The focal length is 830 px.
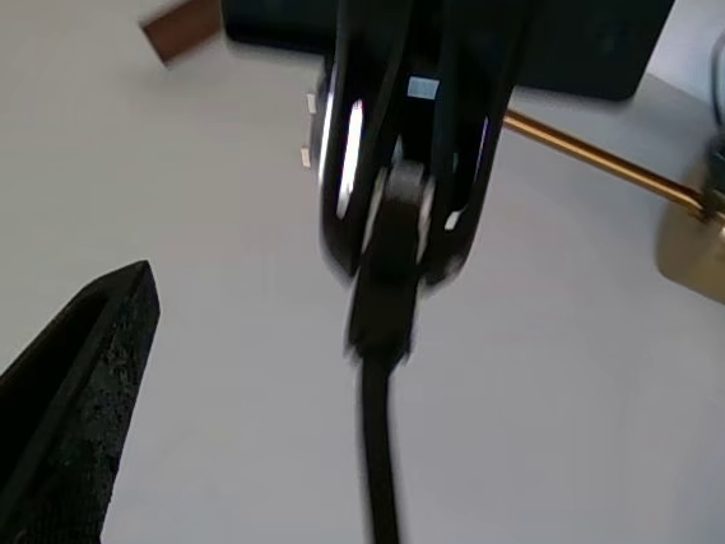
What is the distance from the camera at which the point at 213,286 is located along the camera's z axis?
20.17 inches

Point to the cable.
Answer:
[384, 494]

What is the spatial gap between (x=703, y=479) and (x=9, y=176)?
48.0 centimetres

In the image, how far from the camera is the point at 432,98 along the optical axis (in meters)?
0.17

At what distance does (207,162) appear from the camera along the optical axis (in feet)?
1.86

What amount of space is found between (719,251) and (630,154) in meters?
0.19

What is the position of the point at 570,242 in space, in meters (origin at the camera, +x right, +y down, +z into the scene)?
(0.159, -0.022, 0.630)

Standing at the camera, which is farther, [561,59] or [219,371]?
[219,371]

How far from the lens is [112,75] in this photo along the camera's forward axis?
0.59m

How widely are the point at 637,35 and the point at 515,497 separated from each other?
13.65 inches

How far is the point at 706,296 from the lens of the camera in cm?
61.9

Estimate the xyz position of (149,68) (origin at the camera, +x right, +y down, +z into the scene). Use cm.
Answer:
(-14.9, -14.3, 60.5)

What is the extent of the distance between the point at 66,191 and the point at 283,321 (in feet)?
0.51

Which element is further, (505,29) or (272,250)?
(272,250)

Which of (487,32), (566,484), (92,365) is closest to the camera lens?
(92,365)

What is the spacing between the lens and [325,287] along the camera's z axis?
1.762ft

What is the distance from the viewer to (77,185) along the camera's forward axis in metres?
0.53

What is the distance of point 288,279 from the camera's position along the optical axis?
0.53 m
